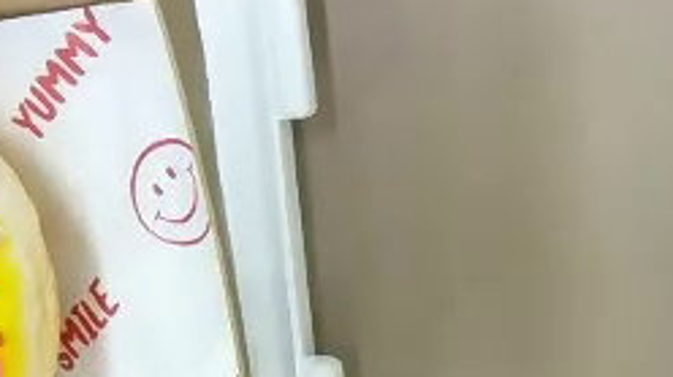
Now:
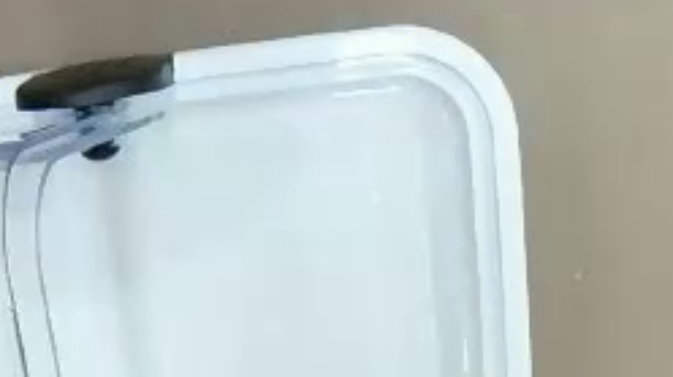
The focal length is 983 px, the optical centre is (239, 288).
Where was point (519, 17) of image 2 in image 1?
out of view
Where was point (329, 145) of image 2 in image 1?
out of view
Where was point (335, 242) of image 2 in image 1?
out of view
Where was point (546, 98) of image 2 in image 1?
out of view
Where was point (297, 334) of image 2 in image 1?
out of view
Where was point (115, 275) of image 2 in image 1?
out of view
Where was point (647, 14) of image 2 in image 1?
out of view
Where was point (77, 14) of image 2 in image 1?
out of view
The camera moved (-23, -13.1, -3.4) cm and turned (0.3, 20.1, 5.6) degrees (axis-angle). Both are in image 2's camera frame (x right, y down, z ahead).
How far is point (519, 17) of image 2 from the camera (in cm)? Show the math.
Same point in image 1: out of view, so can't triangulate
Depth ≈ 37.0 cm
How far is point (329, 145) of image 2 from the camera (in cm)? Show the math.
Same point in image 1: out of view, so can't triangulate
Depth ≈ 38.5 cm
